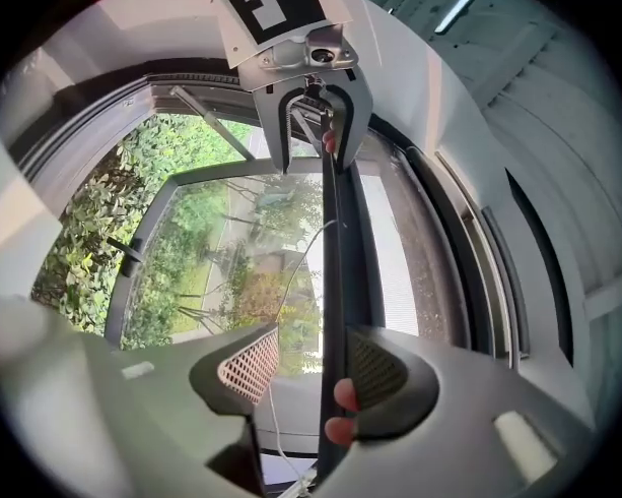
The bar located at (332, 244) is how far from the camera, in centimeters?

The estimated depth of the bar located at (332, 244) from the camera is 12.7 centimeters.

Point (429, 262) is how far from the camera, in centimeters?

The estimated depth of point (429, 262) from the camera is 25.2 centimeters.

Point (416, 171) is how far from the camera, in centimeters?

The estimated depth of point (416, 171) from the camera is 32.6 centimeters.

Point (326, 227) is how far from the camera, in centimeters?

The estimated depth of point (326, 227) from the camera is 13.3 centimeters.

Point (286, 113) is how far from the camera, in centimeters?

The estimated depth of point (286, 113) from the camera is 11.9 centimeters.

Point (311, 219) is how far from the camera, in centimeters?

The estimated depth of point (311, 219) from the camera is 37.1 centimeters.

